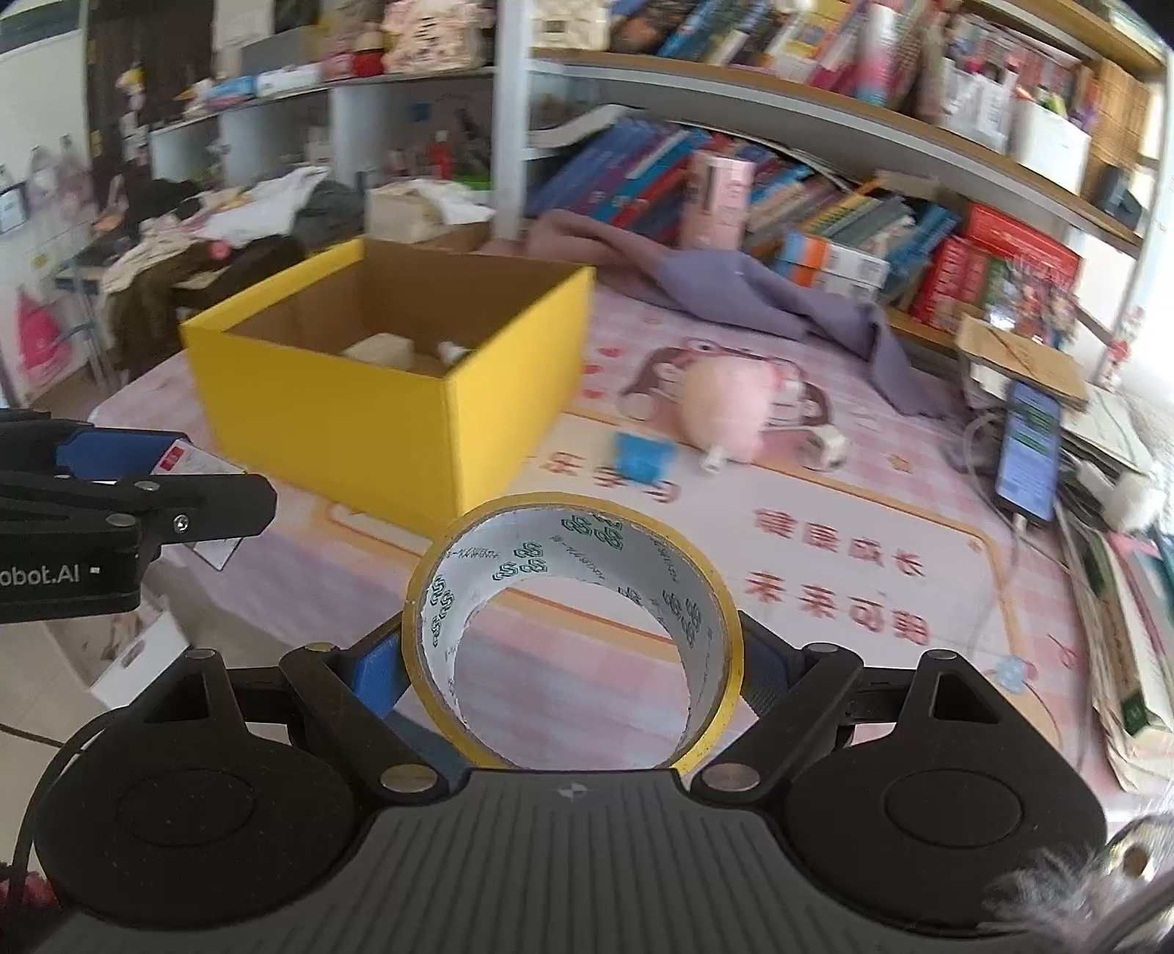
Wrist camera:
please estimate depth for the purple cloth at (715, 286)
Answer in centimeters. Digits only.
61.5

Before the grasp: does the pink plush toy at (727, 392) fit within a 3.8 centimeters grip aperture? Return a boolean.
False

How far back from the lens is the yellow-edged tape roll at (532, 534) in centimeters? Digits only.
14.9

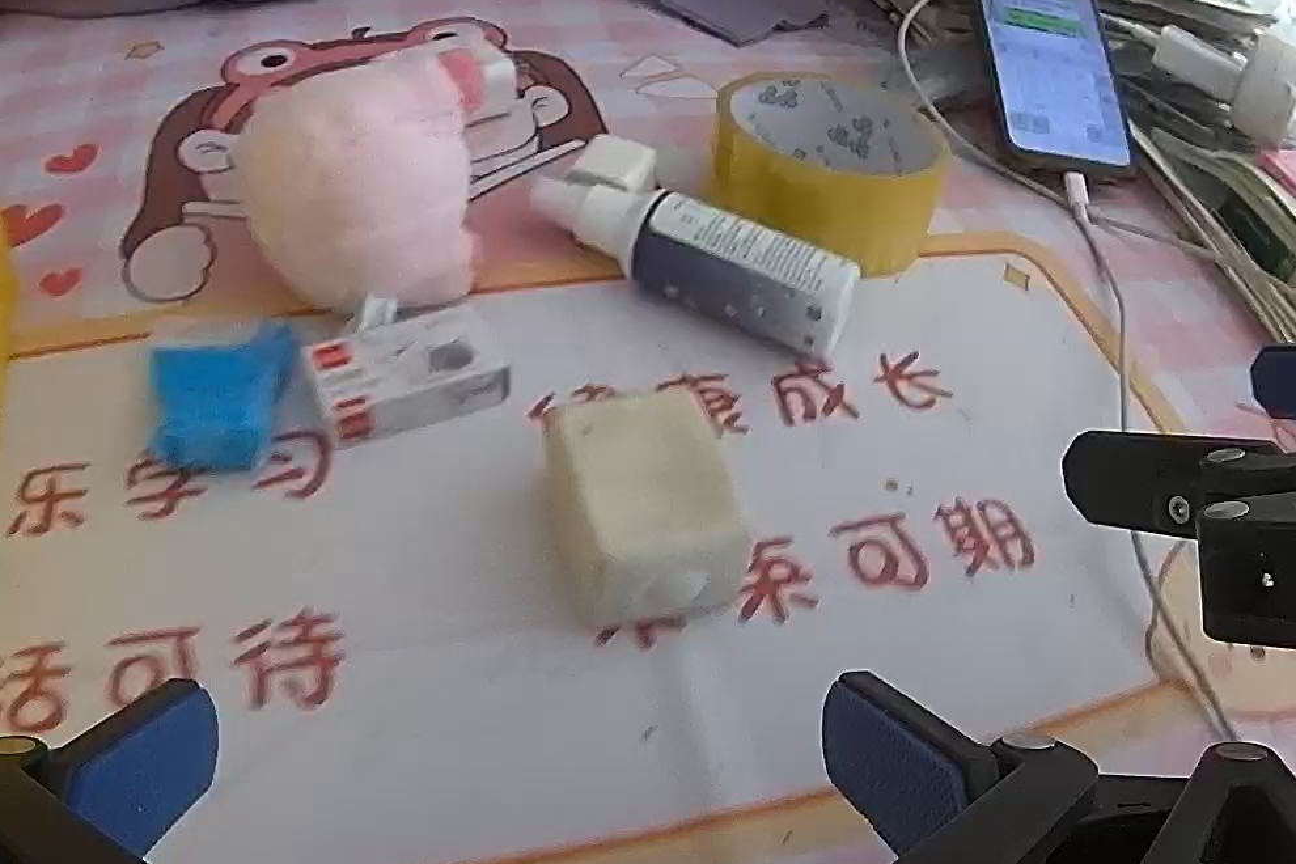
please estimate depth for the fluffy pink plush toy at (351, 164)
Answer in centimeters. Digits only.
26.8

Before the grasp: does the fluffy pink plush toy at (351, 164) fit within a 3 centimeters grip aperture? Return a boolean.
False

